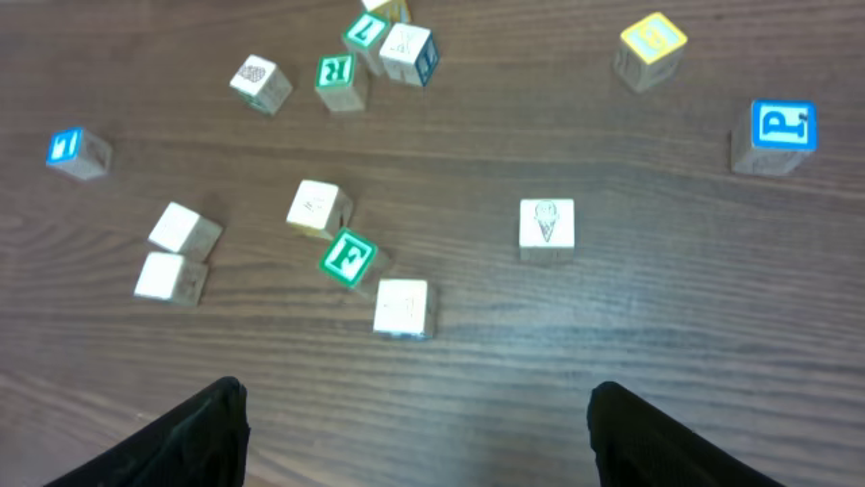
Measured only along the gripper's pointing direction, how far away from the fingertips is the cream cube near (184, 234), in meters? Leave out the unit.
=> 0.209
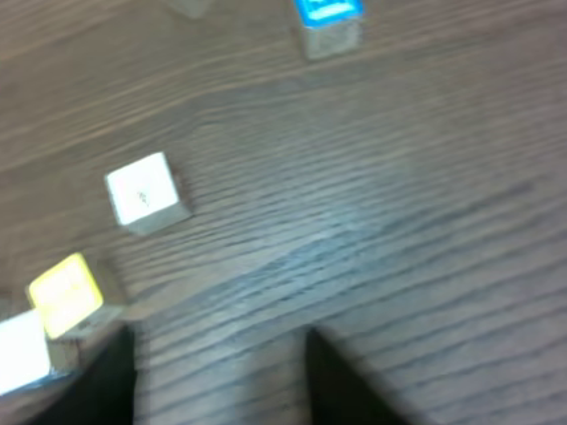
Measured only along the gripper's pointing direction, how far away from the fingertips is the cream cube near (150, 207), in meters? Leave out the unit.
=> 0.113
